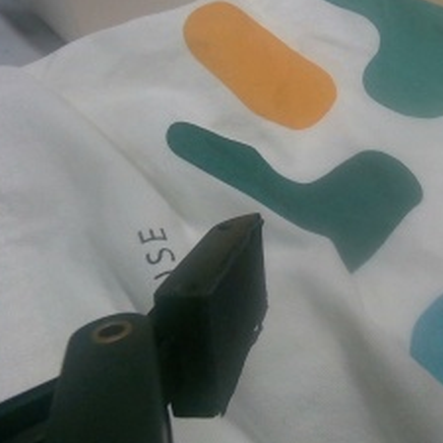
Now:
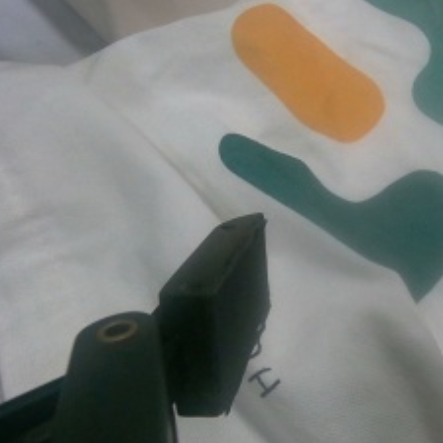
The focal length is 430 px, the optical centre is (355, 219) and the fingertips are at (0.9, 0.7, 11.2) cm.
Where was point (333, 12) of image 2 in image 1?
[287, 9]
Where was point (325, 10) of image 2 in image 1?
[279, 7]
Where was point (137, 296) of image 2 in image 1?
[85, 274]
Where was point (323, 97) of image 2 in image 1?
[275, 88]
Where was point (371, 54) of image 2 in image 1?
[323, 46]
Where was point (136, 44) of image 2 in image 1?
[92, 43]
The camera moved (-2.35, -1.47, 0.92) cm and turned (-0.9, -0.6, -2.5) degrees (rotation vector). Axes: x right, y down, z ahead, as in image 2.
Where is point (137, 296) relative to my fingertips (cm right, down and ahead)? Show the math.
Match in image 1: (85, 274)
Lens distortion: small
With the camera's turn undone = (85, 274) rotated by (0.9, 0.6, 2.5) degrees = (90, 255)
Disparity in x = 90 − 137 = -47 px
Pixels from centre = 90 − 355 = -265 px
Depth = (focal length × move right − pixels from centre × move ahead) ÷ disparity = (430 × (-2.35) − (-265) × 0.92) ÷ (-47) = (-1010.5 − (-243.8)) ÷ (-47) = -766.7 ÷ (-47) = 16.3 cm
Right of the camera = (x − centre x) × depth ÷ focal length = (137 − 355) × 16.3 ÷ 430 = -8.3 cm
Down from the camera = (y − centre y) × depth ÷ focal length = (296 − 219) × 16.3 ÷ 430 = 2.9 cm
Offset = (right, down, depth) − fingertips = (-8.3, 2.9, 16.3) − (0.9, 0.7, 11.2) = (-9.2, 2.2, 5.1) cm
Between the fingers? no
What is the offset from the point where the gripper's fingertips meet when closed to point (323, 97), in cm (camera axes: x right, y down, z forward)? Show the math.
Match in image 1: (275, 88)
Lens distortion: small
With the camera's turn undone = (275, 88) rotated by (0.9, 0.6, 2.5) degrees = (285, 78)
Disparity in x = 285 − 323 = -38 px
Pixels from centre = 285 − 355 = -70 px
Depth = (focal length × move right − pixels from centre × move ahead) ÷ disparity = (430 × (-2.35) − (-70) × 0.92) ÷ (-38) = (-1010.5 − (-64.4)) ÷ (-38) = -946.1 ÷ (-38) = 24.9 cm
Right of the camera = (x − centre x) × depth ÷ focal length = (323 − 355) × 24.9 ÷ 430 = -1.9 cm
Down from the camera = (y − centre y) × depth ÷ focal length = (97 − 219) × 24.9 ÷ 430 = -7.1 cm
Offset = (right, down, depth) − fingertips = (-1.9, -7.1, 24.9) − (0.9, 0.7, 11.2) = (-2.8, -7.8, 13.7) cm
Between the fingers? no
